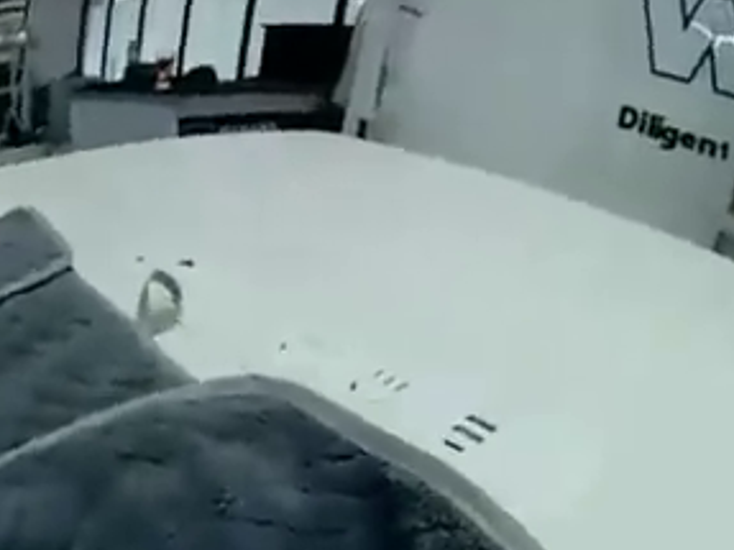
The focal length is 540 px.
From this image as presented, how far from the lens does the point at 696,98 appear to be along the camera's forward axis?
1923 millimetres

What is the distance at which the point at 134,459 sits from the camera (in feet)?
0.465

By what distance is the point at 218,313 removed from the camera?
26.0 centimetres

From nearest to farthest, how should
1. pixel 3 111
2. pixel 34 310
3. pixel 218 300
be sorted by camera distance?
pixel 34 310 → pixel 218 300 → pixel 3 111

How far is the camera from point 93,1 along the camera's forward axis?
546.8cm

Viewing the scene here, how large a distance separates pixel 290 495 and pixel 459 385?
0.109 metres

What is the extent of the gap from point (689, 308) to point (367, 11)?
7.601ft

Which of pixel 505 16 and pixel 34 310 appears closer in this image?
pixel 34 310

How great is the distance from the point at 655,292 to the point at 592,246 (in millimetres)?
106

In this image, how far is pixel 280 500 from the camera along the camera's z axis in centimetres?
13.2

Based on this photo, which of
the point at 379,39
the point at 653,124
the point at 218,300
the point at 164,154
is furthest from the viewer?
the point at 379,39

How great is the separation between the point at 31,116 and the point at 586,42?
441.6 cm

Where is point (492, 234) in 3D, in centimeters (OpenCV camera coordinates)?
(10.8, -3.7, 46.5)

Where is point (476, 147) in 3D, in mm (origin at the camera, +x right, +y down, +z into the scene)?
(505, -620, 2499)

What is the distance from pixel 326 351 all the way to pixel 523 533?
123mm

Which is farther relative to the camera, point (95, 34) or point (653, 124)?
point (95, 34)

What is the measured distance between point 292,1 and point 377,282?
4117 mm

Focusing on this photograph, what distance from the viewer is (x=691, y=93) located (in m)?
1.934

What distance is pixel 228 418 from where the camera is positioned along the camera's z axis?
0.163 meters

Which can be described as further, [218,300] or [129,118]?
[129,118]

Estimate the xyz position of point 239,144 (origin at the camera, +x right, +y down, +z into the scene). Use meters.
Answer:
(-0.192, -0.199, 0.784)

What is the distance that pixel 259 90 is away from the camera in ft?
7.564

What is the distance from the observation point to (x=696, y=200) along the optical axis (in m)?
1.999
